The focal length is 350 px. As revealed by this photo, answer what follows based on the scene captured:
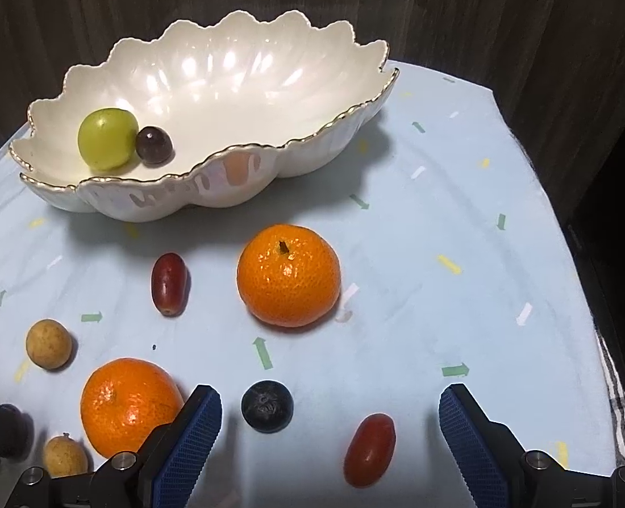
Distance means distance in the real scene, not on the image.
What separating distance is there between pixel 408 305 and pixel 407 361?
2.9 cm

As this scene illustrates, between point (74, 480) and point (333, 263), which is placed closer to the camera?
point (74, 480)

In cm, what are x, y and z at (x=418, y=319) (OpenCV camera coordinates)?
(5.1, 3.1, 16.1)

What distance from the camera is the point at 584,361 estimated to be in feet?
0.450

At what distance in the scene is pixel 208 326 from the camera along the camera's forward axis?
0.532 feet

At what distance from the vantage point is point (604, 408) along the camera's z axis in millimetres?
120

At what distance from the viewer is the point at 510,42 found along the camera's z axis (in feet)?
1.370

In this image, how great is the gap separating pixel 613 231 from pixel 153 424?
73.3cm

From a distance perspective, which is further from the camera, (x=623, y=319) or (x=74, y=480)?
(x=623, y=319)

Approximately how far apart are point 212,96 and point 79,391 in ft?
0.883

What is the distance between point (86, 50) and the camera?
468 millimetres

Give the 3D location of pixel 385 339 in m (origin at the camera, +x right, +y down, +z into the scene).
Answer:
(0.034, 0.039, 0.155)

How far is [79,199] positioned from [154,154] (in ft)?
0.267

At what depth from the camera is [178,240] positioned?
7.72 inches

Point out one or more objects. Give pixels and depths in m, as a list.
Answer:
- white scalloped bowl [188, 196]: 0.160 m
- brown longan [49, 344]: 0.135 m
- dark red grape [170, 283]: 0.163 m
- blueberry [268, 407]: 0.128 m
- red oblong fruit [370, 449]: 0.114 m

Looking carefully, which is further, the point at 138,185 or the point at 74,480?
the point at 138,185

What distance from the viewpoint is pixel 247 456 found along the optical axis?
0.123 meters

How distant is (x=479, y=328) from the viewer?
0.512 feet
